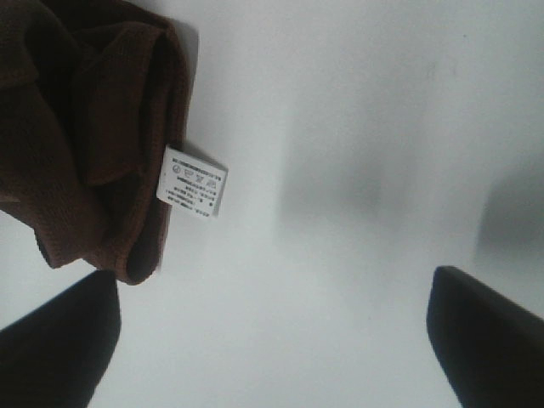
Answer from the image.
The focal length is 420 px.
Q1. nearer the camera? the tag or point column 379, row 76
If something is missing from the image, reply 'not visible'.
A1. point column 379, row 76

